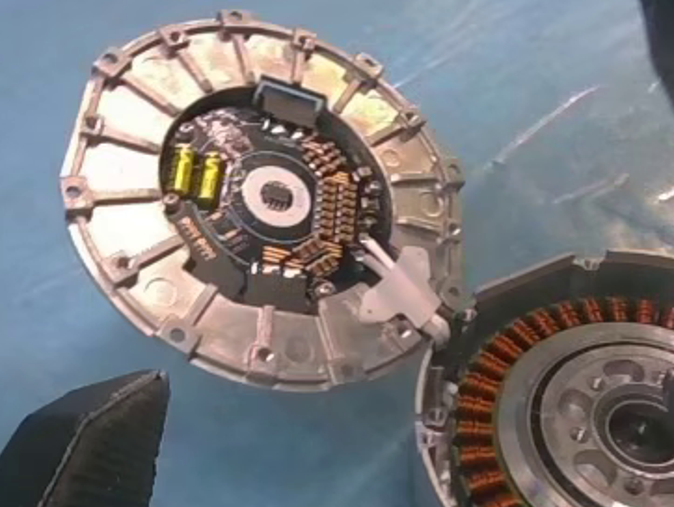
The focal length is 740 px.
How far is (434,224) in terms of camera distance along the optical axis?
0.16 m

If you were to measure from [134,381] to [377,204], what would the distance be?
0.270 feet

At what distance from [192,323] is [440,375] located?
2.08 inches

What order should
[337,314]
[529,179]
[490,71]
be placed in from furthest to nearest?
[490,71] → [529,179] → [337,314]

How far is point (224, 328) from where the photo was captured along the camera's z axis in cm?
14.7

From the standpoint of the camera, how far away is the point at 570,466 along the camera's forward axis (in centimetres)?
13.8

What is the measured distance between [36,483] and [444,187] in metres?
0.12

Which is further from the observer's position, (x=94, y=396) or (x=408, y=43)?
(x=408, y=43)

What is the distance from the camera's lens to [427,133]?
0.17 metres

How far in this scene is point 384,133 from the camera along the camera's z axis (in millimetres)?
168

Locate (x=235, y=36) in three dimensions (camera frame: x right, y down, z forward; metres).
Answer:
(-0.022, -0.048, 0.167)

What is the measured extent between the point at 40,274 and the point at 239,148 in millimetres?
112

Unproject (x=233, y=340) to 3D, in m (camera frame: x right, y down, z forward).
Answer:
(-0.021, 0.018, 0.147)

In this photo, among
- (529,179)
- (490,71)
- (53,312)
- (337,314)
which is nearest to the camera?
(337,314)

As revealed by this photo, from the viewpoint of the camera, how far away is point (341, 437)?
7.21 inches

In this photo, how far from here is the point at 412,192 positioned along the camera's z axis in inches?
6.48

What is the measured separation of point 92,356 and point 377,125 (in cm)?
10.7

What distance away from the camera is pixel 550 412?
5.74 inches

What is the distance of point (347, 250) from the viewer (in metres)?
0.16

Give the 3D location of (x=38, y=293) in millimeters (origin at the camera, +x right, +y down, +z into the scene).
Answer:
(-94, 13, 231)

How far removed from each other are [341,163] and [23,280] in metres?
0.13

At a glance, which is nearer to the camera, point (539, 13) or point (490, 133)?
point (490, 133)

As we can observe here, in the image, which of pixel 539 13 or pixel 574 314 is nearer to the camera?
pixel 574 314
